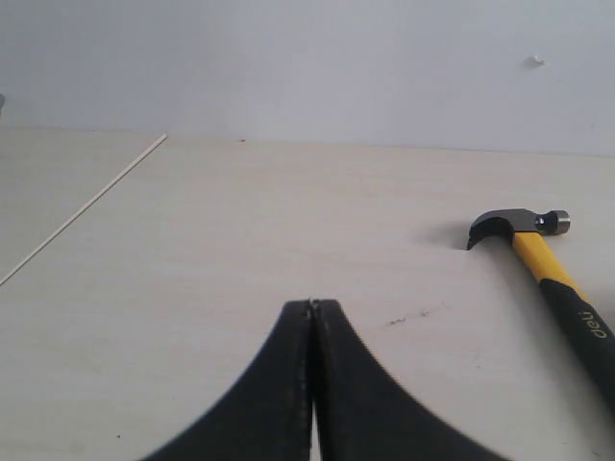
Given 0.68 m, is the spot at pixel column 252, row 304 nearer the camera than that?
Yes.
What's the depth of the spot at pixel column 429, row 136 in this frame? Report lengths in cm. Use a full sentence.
Seen from the camera, the spot at pixel column 429, row 136 lies at a depth of 67.3 cm.
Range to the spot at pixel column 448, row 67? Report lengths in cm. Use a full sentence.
Looking through the camera, the spot at pixel column 448, row 67 is about 61.8 cm away.
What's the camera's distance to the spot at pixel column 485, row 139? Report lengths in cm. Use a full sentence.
The distance from the camera to the spot at pixel column 485, row 139 is 66.2 cm.
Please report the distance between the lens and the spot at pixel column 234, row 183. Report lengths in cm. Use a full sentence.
The distance between the lens and the spot at pixel column 234, row 183 is 60.1 cm.
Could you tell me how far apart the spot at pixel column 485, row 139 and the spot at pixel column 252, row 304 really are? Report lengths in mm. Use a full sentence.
The direct distance between the spot at pixel column 485, row 139 and the spot at pixel column 252, row 304 works out to 431 mm.
